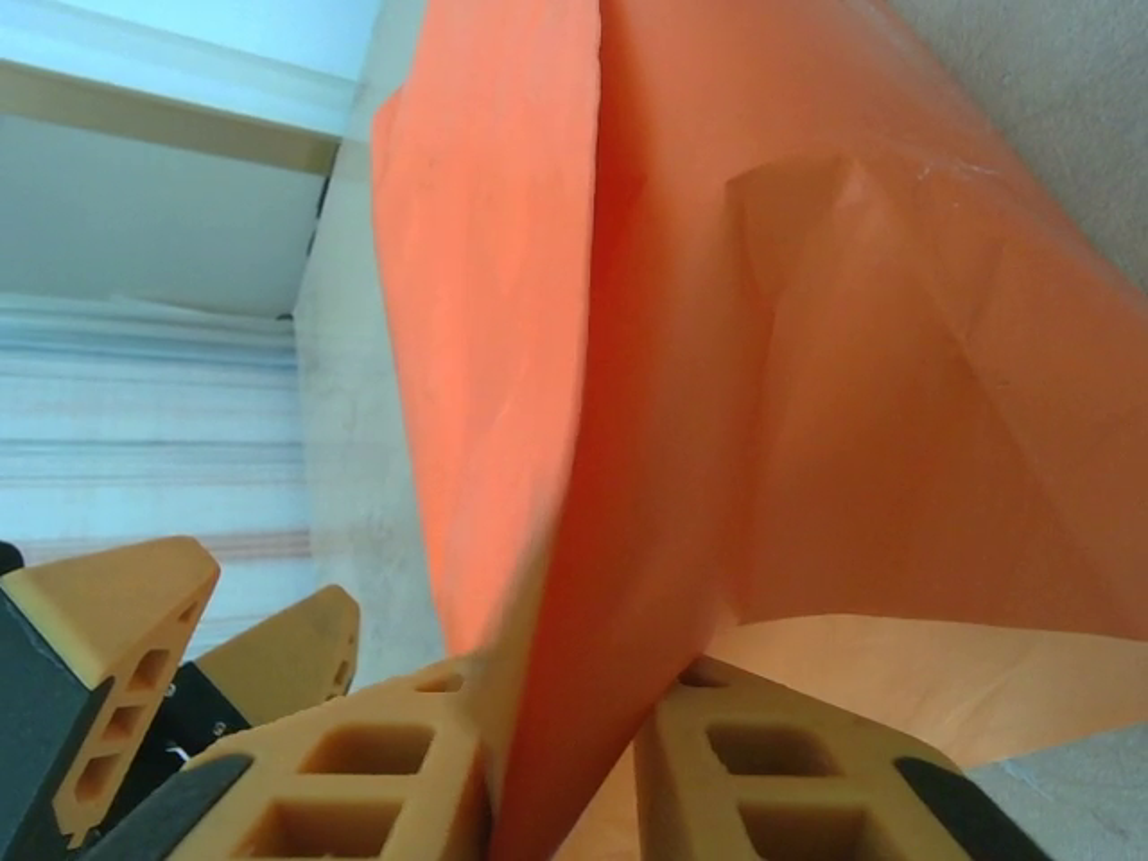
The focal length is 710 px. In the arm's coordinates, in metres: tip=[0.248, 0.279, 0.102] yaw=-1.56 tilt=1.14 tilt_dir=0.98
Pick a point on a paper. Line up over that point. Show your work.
Paper: pixel (822, 372)
Going straight down, the gripper lands at: (942, 621)
Gap right in the picture ~ 0.020 m, ignoring height (the point only appears left of the landing spot because of the viewpoint)
Gap up in the picture ~ 0.040 m
Picture right, in the arm's axes = (cos(yaw), sin(yaw)) = (cos(-1.56), sin(-1.56)) = (0.011, -1.000)
Picture up, in the arm's axes = (-sin(yaw), cos(yaw)) = (1.000, 0.011)
Move = gap right * picture right + gap up * picture up = 0.020 * (0.011, -1.000) + 0.040 * (1.000, 0.011) = (0.040, -0.020) m
Goal = tip + move = (0.248, 0.279) + (0.040, -0.020) = (0.288, 0.259) m
Length of the move = sqrt(0.040**2 + (-0.020)**2) = 0.045 m
Lined up before the move (within 0.02 m)? 0.045 >= 0.02, so no
